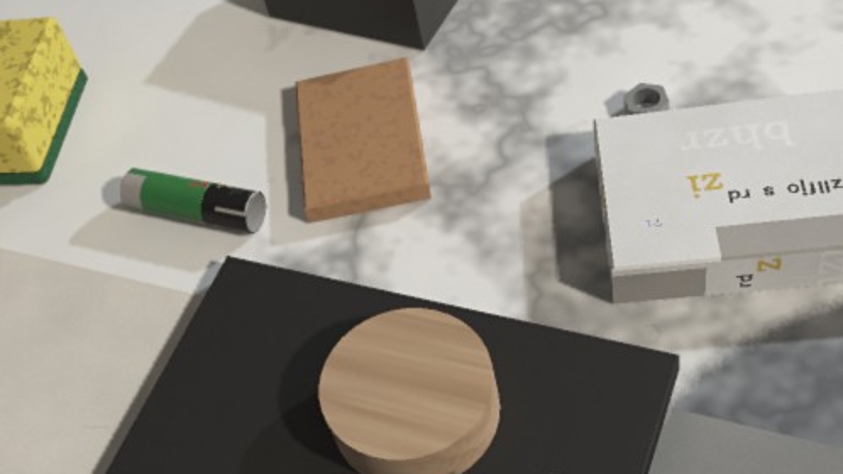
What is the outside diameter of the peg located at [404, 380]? 1.8 in
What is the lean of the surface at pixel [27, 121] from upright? 0°
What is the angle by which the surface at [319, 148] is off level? 0°
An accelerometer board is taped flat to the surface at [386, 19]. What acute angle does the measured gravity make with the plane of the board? 0°
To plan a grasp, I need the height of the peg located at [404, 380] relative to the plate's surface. 0.6 in
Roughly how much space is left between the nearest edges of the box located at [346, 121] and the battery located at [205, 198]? 0.5 in
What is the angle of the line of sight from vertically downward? 40°
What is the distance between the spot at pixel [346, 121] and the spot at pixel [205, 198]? 2.2 in
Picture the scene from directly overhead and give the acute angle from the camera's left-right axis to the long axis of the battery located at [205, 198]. 21°
